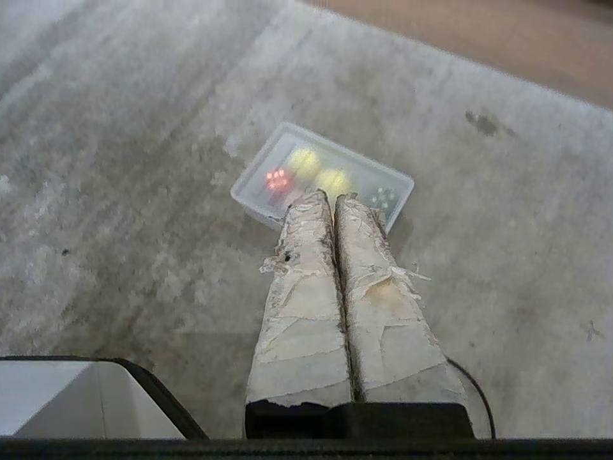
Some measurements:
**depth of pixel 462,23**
About 960 mm

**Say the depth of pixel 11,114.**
About 891 mm

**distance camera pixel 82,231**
About 762 mm

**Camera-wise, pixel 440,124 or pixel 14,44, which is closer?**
Pixel 440,124

